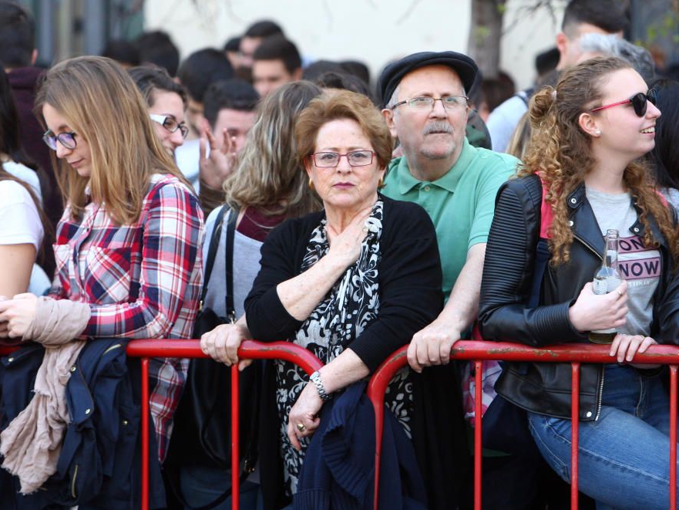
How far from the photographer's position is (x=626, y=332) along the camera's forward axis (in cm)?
744

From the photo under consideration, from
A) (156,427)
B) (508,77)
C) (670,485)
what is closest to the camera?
(670,485)

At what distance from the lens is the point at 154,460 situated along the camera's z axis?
8.16m

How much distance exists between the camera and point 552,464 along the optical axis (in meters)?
7.54

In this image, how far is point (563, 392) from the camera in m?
7.35

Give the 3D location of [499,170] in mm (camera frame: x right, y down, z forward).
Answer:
(613, -321, 8435)

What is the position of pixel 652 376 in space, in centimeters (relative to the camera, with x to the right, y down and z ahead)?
(106, 41, 750)

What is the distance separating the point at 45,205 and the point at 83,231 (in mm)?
2099

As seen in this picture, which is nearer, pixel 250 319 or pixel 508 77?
pixel 250 319

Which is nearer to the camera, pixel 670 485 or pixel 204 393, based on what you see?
pixel 670 485

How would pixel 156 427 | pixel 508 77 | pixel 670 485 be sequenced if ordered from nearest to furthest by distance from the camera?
1. pixel 670 485
2. pixel 156 427
3. pixel 508 77

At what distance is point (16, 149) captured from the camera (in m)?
9.65

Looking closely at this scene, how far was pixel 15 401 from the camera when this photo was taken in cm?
809

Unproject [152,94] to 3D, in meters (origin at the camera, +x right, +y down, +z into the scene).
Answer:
(-0.92, -0.79, 10.80)

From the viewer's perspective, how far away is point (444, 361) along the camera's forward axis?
24.1 feet

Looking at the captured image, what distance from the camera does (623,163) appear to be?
7.57 meters

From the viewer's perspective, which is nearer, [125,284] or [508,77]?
[125,284]

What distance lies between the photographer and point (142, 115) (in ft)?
28.0

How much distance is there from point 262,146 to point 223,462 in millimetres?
1341

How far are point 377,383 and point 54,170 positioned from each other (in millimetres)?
2675

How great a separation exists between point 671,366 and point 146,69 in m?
4.59

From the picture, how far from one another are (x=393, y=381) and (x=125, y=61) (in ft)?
33.7

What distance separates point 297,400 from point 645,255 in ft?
4.34
